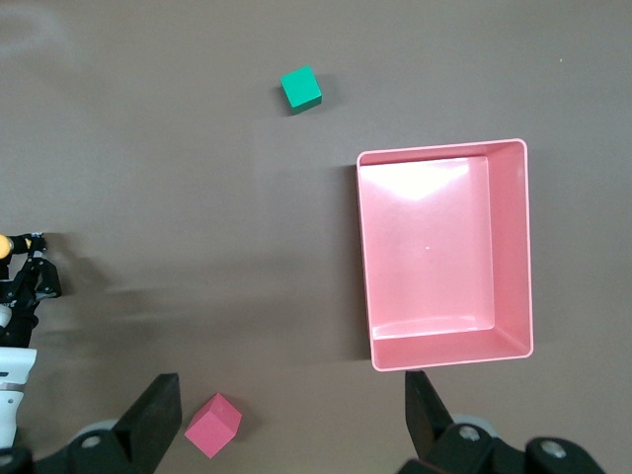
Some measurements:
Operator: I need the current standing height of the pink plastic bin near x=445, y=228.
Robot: It's 0.086 meters tall.
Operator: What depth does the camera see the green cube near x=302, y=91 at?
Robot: It's about 0.572 meters away.
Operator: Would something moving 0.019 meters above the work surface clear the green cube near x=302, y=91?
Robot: No
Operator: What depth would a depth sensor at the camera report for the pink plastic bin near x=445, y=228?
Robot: Estimated at 0.642 meters.
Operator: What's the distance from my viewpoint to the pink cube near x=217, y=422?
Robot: Somewhere near 0.608 meters.
